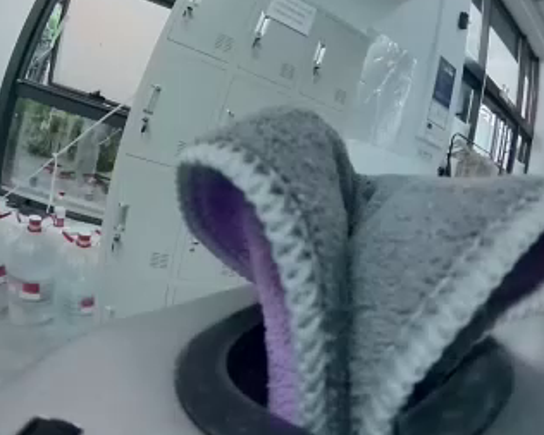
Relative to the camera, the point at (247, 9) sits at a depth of 0.85 m.
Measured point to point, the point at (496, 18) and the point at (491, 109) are 1.69 m apart.
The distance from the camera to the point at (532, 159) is 3.61 m.
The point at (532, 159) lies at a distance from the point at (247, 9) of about 6.11 m.
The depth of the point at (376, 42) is 1.11 m.
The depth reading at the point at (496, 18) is 2.36 m.
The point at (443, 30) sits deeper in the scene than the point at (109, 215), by 0.74 m.
